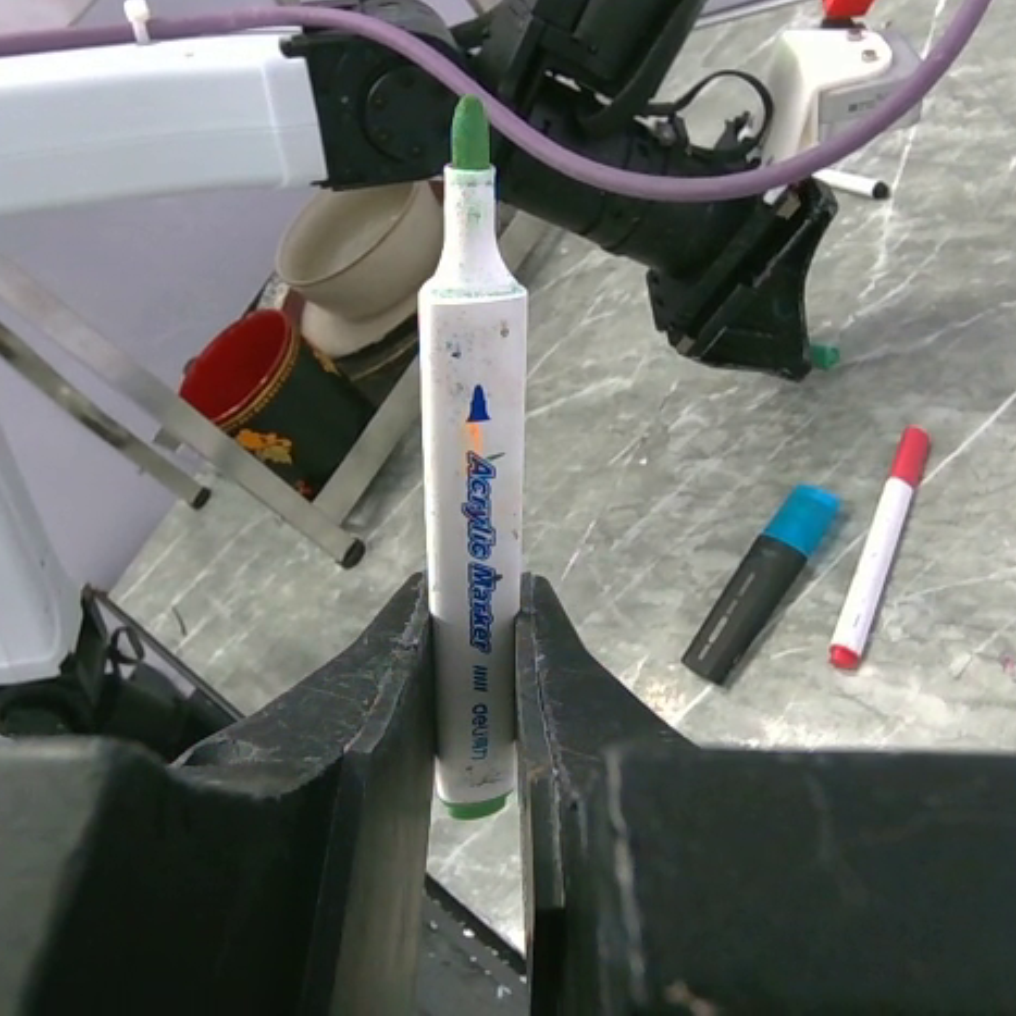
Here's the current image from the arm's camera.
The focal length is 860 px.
the black marker maximum length - 10.5 centimetres.
the black marker width - 2.6 centimetres.
farther from camera (the green cap seen at column 471, row 118 vs the black marker) - The black marker.
point-to-point distance the black marker seen at column 793, row 536–the green cap seen at column 471, row 118 - 33.6 centimetres.
